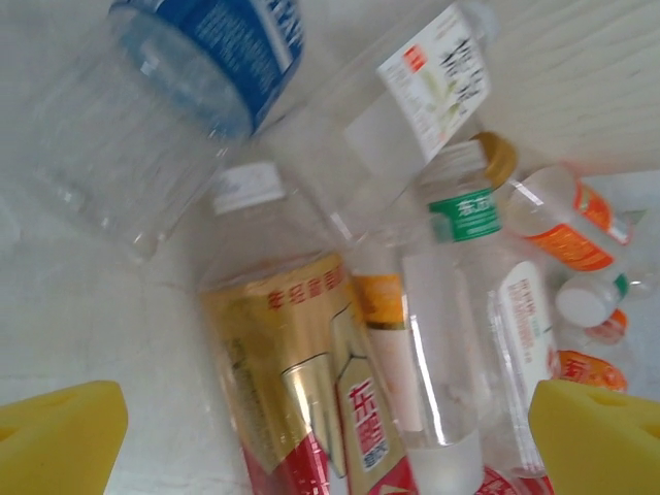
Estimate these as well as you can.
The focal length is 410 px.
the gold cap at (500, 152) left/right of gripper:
right
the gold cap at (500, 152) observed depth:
26.0 centimetres
